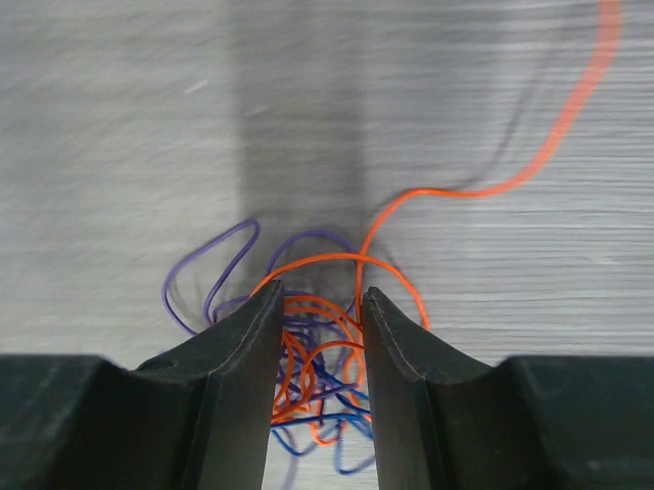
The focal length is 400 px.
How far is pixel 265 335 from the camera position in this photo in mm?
106

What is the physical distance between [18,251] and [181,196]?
0.076m

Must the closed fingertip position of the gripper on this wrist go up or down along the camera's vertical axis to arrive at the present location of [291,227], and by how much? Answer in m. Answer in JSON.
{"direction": "up", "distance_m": 0.025}

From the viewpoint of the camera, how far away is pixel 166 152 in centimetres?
14.6

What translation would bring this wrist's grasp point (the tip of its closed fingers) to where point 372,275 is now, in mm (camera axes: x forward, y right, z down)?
(12, 21, -6)

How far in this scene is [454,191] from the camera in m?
0.148

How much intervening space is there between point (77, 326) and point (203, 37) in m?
0.134

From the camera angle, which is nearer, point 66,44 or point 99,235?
point 66,44

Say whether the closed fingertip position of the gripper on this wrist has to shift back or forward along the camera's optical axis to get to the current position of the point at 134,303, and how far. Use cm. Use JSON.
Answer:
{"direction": "forward", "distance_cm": 2.1}

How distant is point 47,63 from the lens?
13.6 cm

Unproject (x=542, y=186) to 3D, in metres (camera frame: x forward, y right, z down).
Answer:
(0.146, 0.078, -0.021)

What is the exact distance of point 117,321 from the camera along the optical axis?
174 mm

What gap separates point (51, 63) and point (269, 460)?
0.646 feet

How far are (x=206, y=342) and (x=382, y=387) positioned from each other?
0.041 metres

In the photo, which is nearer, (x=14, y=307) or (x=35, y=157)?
(x=35, y=157)

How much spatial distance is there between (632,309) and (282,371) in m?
0.149

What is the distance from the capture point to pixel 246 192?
15.1 centimetres

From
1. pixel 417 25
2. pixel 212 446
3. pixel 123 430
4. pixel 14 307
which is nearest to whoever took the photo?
pixel 123 430

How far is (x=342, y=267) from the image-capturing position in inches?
6.34

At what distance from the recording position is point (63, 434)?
3.2cm

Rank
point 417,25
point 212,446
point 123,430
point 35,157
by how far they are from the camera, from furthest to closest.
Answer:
1. point 35,157
2. point 417,25
3. point 212,446
4. point 123,430

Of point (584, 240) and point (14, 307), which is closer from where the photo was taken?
point (584, 240)

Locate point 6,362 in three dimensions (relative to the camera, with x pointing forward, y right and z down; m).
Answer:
(0.034, -0.028, 0.010)

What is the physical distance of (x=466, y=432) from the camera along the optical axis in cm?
4.7

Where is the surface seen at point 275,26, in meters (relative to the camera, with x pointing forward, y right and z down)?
(0.129, -0.017, -0.071)

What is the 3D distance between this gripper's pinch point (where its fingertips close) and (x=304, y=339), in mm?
33

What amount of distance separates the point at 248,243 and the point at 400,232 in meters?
0.059
